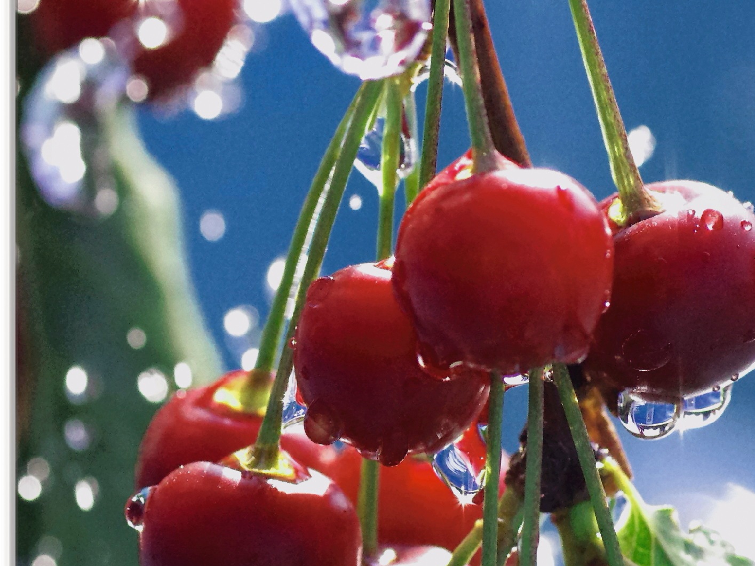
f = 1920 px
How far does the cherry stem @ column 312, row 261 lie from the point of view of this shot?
Roughly 7.5 inches from the viewpoint.
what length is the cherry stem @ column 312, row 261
Best guess, 1.6 inches.
